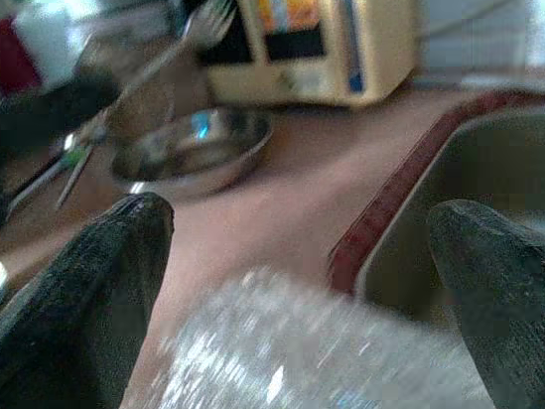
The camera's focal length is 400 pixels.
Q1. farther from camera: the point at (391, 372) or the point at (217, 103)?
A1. The point at (217, 103).

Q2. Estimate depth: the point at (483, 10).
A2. 41.8 cm.

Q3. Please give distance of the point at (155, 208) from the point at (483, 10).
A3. 46.2 cm.

